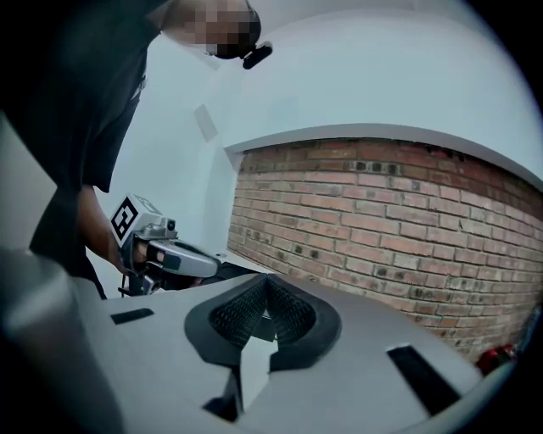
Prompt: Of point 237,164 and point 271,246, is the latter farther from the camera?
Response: no

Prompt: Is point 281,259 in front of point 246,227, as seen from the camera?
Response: yes

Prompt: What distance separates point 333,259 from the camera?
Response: 50.0 centimeters

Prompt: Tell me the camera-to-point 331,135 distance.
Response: 47.0 centimeters

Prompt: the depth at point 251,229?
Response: 76.2 centimeters

